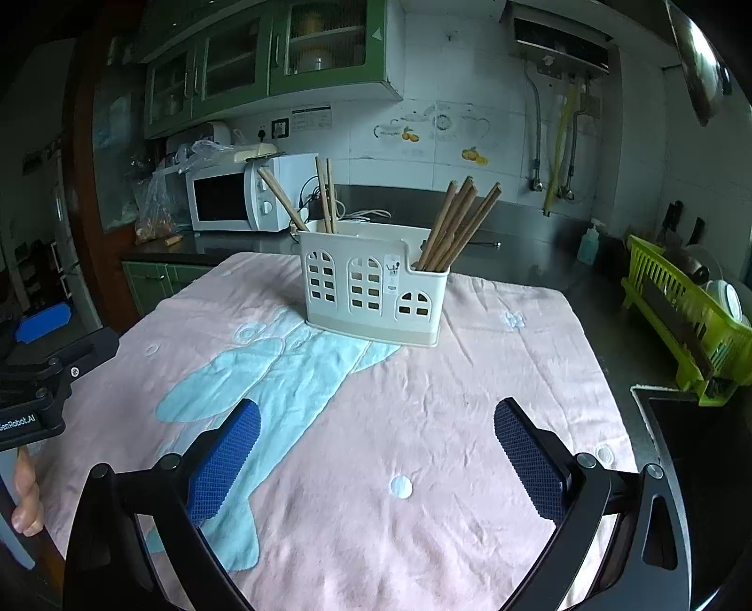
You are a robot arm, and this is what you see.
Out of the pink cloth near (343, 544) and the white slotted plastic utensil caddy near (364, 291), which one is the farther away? The white slotted plastic utensil caddy is deeper.
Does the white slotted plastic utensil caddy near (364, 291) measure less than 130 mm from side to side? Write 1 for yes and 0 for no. 0
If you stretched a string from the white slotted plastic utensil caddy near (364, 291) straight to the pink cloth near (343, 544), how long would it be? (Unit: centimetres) Estimated: 28.1 cm.
